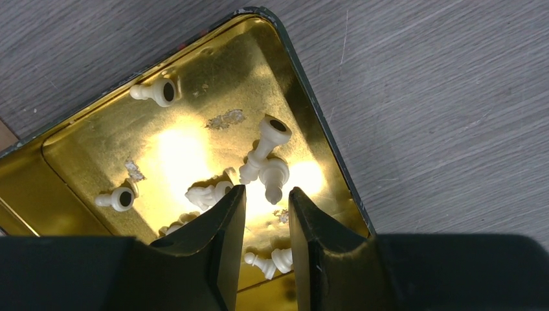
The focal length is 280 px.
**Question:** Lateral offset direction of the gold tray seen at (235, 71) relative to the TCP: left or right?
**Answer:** Easy: left.

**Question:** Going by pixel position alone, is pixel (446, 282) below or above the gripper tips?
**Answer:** In the picture, pixel (446, 282) is below the gripper tips.

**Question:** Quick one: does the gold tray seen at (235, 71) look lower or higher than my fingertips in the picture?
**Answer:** The gold tray seen at (235, 71) is higher in the picture.

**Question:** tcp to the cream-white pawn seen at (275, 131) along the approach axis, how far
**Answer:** Approximately 2.6 cm.

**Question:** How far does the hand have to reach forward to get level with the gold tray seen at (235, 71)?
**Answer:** 5.7 cm or so.

